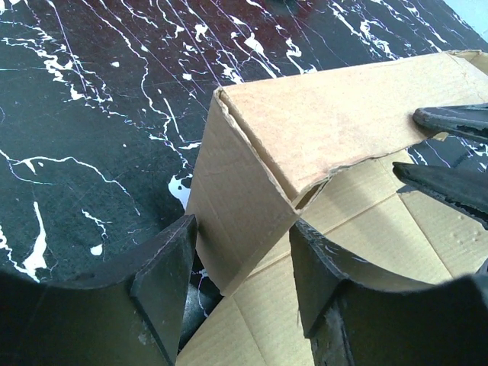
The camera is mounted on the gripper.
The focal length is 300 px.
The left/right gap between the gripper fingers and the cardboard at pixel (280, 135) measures 1.4 cm to the right.
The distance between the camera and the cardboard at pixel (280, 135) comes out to 10.2 cm.
